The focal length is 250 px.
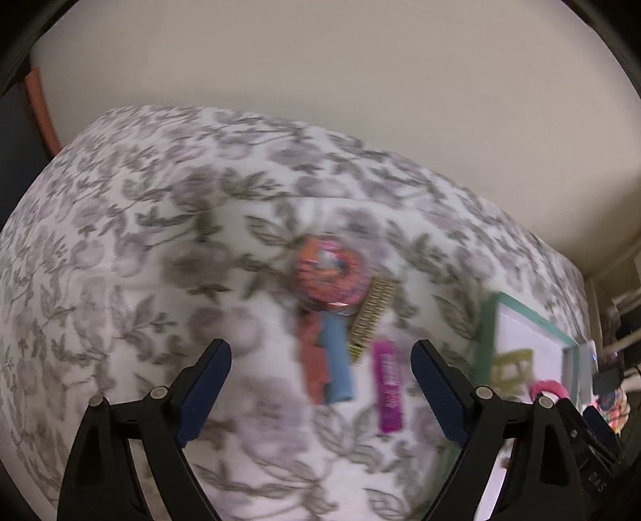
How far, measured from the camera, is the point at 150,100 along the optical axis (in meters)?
0.362

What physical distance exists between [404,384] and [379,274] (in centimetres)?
10.8

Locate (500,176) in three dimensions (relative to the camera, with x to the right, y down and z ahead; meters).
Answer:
(0.307, -0.168, 0.308)

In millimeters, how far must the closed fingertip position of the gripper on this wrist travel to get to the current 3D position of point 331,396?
53

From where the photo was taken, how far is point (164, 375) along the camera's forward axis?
0.165 meters

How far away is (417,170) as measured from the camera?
1.090 ft

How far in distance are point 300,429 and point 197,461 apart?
0.303ft

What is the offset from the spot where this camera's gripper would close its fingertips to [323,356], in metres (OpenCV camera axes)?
(0.003, 0.021, 0.034)

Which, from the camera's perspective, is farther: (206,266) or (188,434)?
(206,266)

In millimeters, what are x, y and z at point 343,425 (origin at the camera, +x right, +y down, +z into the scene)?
(19, 120, 172)

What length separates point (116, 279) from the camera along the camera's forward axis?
0.191 m

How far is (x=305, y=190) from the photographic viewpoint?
0.902ft

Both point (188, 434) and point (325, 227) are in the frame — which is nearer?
point (188, 434)

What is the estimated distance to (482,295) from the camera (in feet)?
0.813

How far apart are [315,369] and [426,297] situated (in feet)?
0.462

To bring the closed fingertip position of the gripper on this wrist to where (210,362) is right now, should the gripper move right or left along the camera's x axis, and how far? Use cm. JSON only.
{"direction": "left", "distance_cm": 4.5}

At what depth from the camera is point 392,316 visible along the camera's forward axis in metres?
0.221

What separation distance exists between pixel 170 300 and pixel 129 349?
0.207 feet

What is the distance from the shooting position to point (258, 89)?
325mm

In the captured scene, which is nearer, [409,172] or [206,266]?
[206,266]

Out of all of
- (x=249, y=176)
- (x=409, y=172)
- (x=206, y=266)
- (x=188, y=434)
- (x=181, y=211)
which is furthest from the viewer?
(x=409, y=172)

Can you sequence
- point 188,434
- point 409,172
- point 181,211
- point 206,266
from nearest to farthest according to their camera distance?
point 188,434
point 206,266
point 181,211
point 409,172

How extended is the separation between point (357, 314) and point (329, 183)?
167 millimetres

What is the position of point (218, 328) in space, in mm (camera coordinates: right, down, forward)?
(-85, 45, 193)

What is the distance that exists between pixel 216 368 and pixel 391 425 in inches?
5.97

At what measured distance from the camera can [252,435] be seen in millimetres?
158

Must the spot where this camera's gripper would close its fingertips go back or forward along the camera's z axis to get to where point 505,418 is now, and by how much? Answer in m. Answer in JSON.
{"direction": "back", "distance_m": 0.079}
